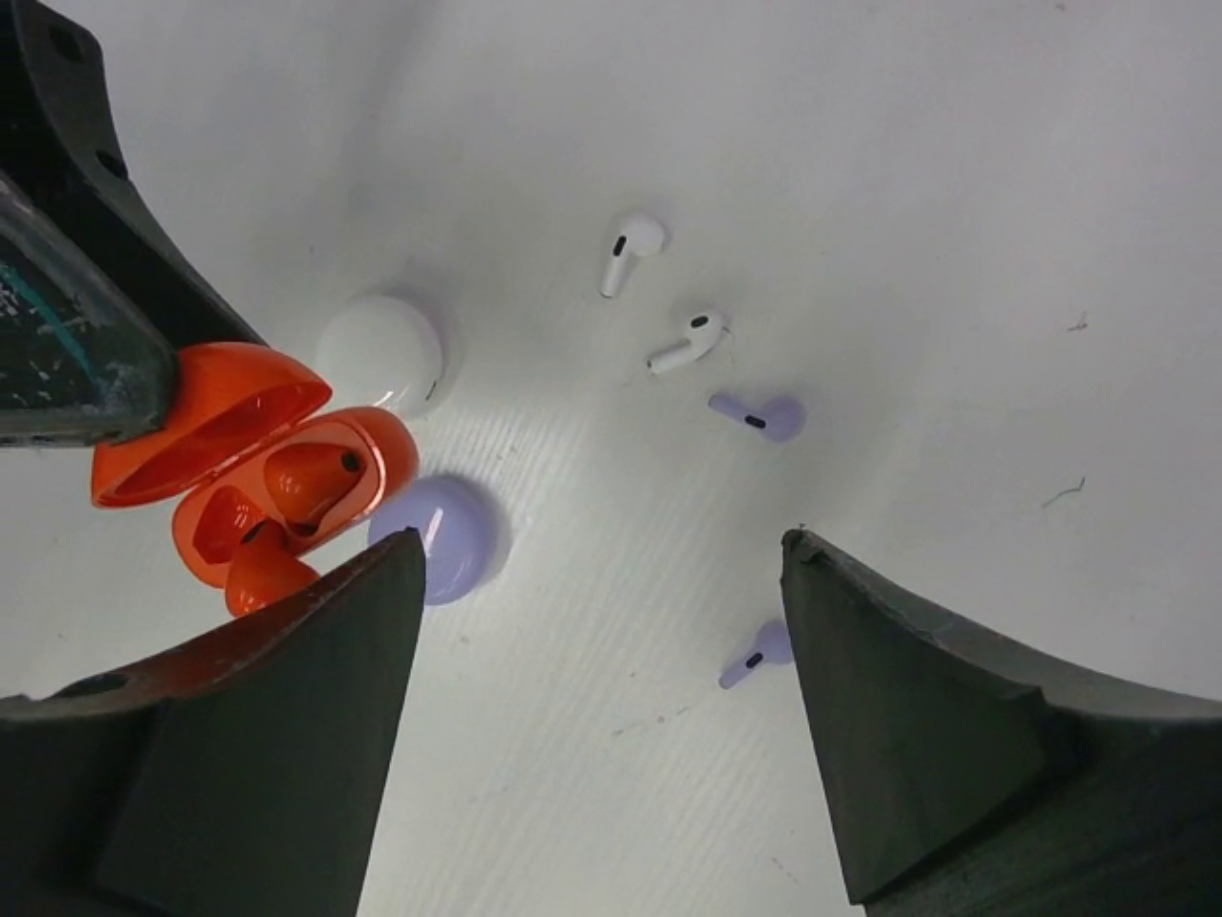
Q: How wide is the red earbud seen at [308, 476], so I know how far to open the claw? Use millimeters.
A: Something like 14 millimeters.
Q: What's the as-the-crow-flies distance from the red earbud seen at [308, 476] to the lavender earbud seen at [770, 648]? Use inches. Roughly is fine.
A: About 8 inches apart.
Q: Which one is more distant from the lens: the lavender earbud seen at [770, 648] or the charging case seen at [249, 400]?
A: It would be the lavender earbud.
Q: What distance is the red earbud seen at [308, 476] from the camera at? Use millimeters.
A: Looks like 128 millimeters.
